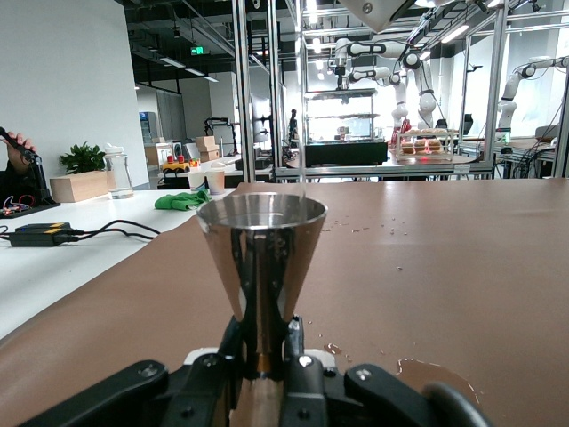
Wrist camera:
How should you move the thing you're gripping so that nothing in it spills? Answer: Keep it upright and move slowly
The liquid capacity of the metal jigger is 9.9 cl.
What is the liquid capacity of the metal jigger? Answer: 9.9 cl
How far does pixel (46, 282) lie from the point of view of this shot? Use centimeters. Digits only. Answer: 55
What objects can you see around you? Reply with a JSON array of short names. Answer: ["metal jigger", "gripper", "brown table covering", "white table", "green cloth", "clear bottle", "potted plant", "cardboard box", "black cables", "white robot arms", "metal frame", "exit sign"]
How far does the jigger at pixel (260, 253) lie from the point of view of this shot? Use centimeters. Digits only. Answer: 11
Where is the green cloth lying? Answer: On the white table
